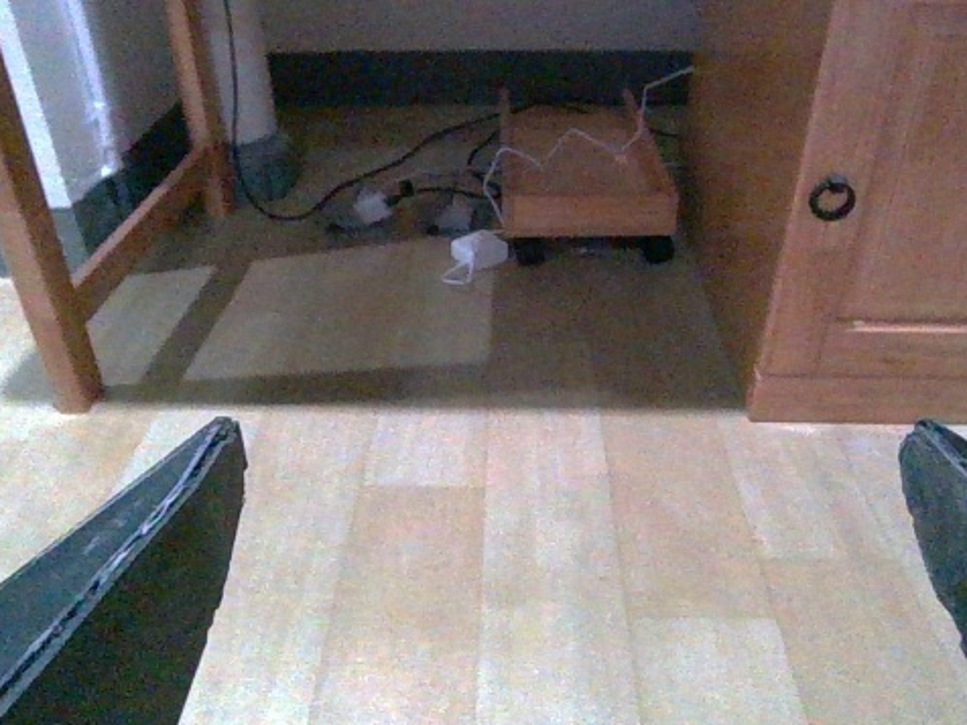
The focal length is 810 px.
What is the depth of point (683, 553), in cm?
74.9
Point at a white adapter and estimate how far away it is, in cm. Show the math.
Pixel: (480, 252)
Edge pixels: (449, 268), (500, 238)
Size in pixels = sqrt((500 - 449)^2 + (268 - 238)^2) = 59 px
Real size: about 8.8 cm
Distance = focal length * real size / size in pixels = 810 * 8.8 / 59 = 120.8 cm
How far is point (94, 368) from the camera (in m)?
0.913
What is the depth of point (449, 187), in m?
1.388
